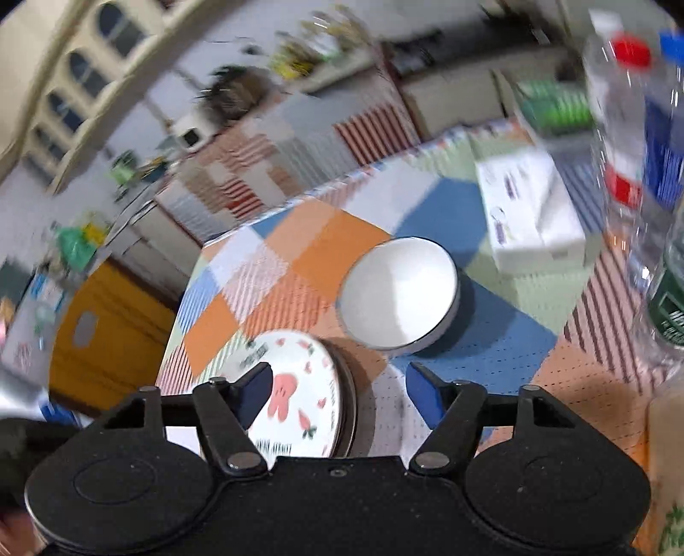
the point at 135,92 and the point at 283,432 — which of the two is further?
the point at 135,92

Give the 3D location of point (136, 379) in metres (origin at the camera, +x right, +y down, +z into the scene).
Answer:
(-0.508, 0.208, 0.671)

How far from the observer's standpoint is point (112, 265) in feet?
2.165

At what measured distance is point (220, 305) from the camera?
0.543m

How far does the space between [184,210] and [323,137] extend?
0.889 meters

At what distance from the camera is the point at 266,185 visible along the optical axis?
1.408 metres

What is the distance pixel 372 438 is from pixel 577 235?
26.7cm

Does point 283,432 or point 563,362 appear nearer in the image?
point 563,362

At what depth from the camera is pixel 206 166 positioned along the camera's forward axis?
1323 millimetres

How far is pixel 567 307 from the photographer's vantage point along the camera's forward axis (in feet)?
0.783

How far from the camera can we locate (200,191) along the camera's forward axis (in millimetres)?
1454

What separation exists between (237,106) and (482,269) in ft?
4.706

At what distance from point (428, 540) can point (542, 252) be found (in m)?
0.280

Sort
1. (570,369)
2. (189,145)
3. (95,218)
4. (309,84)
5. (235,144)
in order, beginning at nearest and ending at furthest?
(570,369) < (309,84) < (235,144) < (189,145) < (95,218)

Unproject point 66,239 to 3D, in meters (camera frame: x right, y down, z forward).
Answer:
(-2.048, -0.435, 1.739)

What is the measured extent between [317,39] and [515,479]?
1.577 meters

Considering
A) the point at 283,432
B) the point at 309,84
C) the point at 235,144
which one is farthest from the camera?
the point at 235,144

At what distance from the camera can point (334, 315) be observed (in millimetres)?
390

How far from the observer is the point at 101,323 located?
24.92 inches

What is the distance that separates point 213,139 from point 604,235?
5.362 feet

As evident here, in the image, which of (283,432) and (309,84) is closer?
(283,432)

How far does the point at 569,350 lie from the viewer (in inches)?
8.66

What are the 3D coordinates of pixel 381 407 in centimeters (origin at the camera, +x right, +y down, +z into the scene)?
(4.4, 10.7, 29.5)
